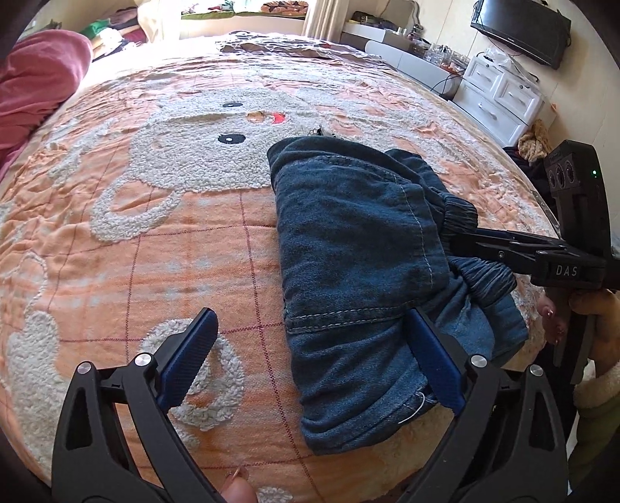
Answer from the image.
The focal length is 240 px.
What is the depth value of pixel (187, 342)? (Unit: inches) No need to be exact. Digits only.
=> 3
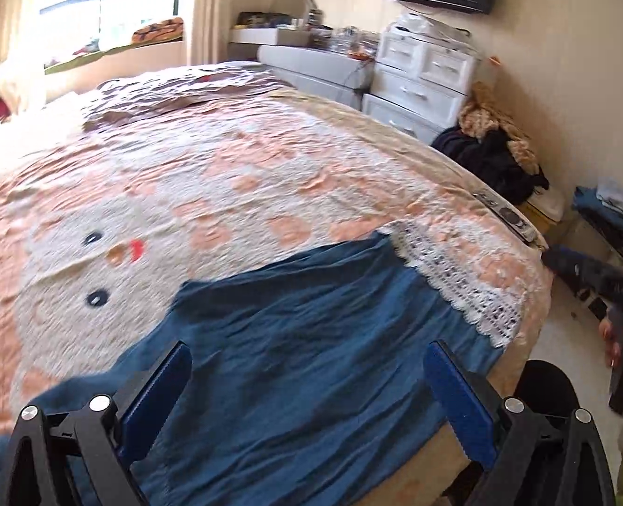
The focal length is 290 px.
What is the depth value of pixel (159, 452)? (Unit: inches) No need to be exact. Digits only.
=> 5
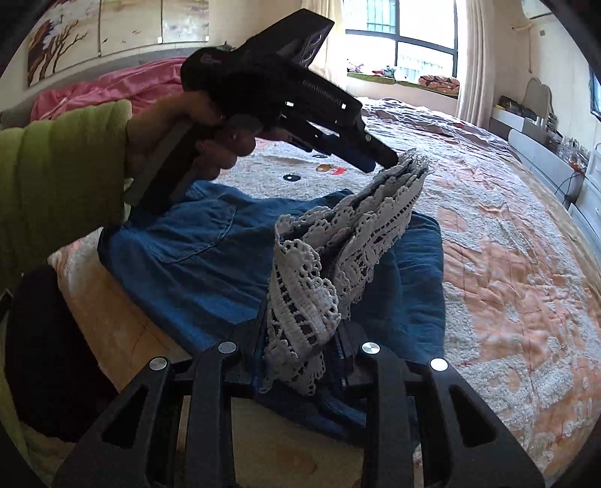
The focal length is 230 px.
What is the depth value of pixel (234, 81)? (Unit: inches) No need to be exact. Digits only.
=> 4
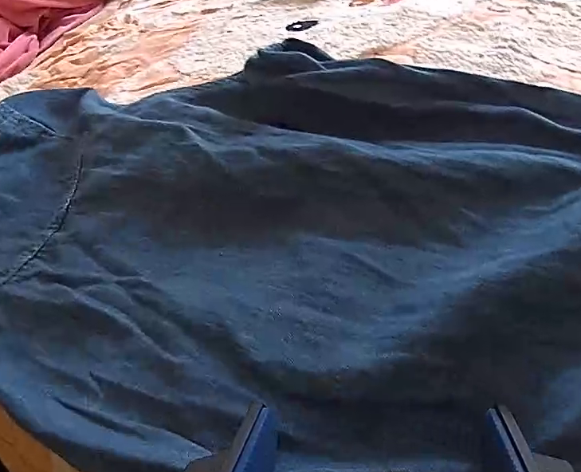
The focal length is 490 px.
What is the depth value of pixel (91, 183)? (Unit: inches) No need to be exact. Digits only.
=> 8
